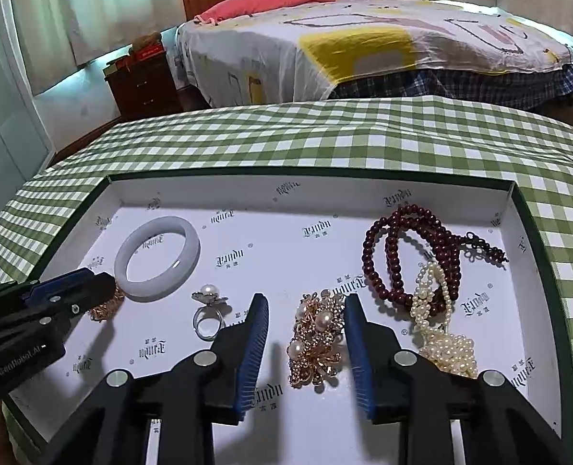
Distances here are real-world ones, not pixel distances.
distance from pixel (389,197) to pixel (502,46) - 82.8 centimeters
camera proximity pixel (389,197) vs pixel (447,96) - pixel (389,197)
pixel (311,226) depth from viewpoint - 19.5 centimeters
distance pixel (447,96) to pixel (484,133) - 29.0 centimeters
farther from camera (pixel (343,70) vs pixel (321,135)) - pixel (343,70)
